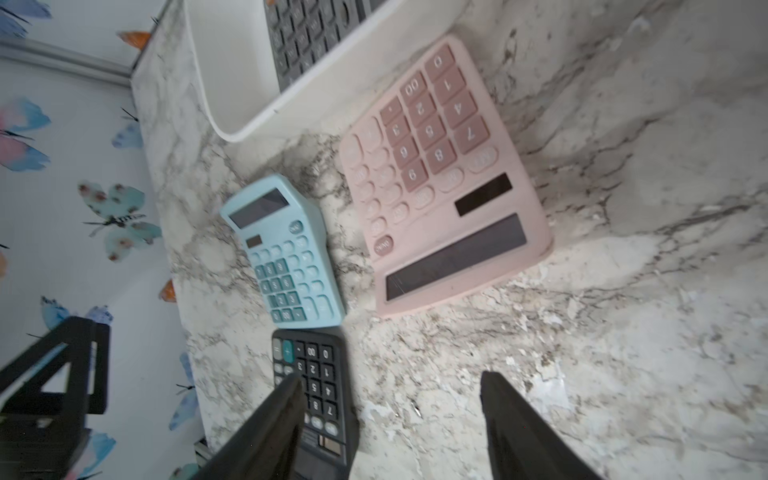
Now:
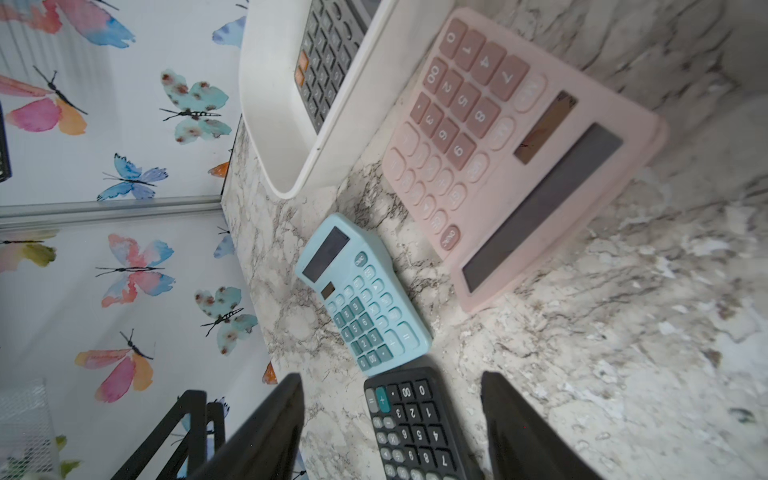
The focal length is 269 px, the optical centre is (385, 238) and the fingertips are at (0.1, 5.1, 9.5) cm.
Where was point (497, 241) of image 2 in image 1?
[420, 268]
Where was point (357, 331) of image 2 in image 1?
[276, 288]
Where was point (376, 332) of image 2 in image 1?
[295, 295]
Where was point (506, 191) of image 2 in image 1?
[439, 231]
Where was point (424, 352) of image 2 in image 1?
[336, 323]
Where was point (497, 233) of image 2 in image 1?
[422, 260]
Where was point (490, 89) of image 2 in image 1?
[454, 135]
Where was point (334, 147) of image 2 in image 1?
[293, 111]
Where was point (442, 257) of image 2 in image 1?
[372, 256]
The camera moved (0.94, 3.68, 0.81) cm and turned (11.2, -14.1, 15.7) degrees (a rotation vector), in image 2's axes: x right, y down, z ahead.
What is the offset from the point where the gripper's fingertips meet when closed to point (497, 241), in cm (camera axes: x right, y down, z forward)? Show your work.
In image 1: (420, 268)
Lens distortion: small
With the camera's turn undone = (420, 268) rotated by (-11.2, 14.1, -15.7) degrees = (509, 305)
Disparity in y = 305 - 241 = 64 px
Pixels from centre = 305 - 238 = 67 px
Depth = (focal length · move down - pixels from centre · move ahead) / disparity = (269 · 3.68 - 67 · 0.81) / 64 = (989.92 - 54.27) / 64 = 935.65 / 64 = 14.6 cm
Right of the camera = (x - centre x) · depth / focal length = (497 - 385) · 14.6 / 269 = 6.1 cm
Down from the camera = (y - centre y) · depth / focal length = (241 - 238) · 14.6 / 269 = 0.2 cm
From the fingertips = (right, down, depth) - fingertips = (6.1, 0.2, 14.6) - (0.1, 5.1, 9.5) = (6.0, -4.9, 5.1) cm
Between the fingers? no
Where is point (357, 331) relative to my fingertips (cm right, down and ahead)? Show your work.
In image 1: (276, 288)
Lens distortion: small, but non-square pixels can throw off triangulation
Depth by eye ≈ 28.5 cm
Right of the camera ≈ -3.1 cm
Down from the camera ≈ 9.2 cm
From the fingertips = (right, down, depth) - fingertips = (-3.1, 9.2, 28.5) - (0.1, 5.1, 9.5) = (-3.2, 4.1, 19.0) cm
Between the fingers? no
